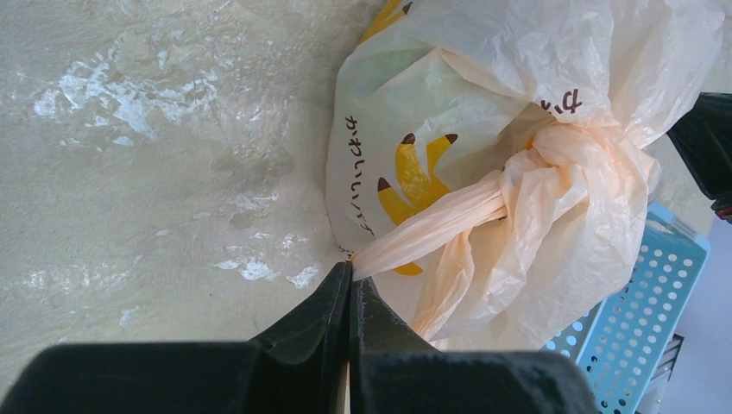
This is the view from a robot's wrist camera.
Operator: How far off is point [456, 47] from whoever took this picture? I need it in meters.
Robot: 0.153
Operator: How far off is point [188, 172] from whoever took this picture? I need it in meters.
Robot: 0.207
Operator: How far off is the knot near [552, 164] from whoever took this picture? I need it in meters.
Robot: 0.154
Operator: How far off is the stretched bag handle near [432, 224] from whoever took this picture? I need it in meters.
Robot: 0.141
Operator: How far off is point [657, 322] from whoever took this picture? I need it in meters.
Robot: 0.459
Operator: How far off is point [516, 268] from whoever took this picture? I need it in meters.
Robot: 0.150
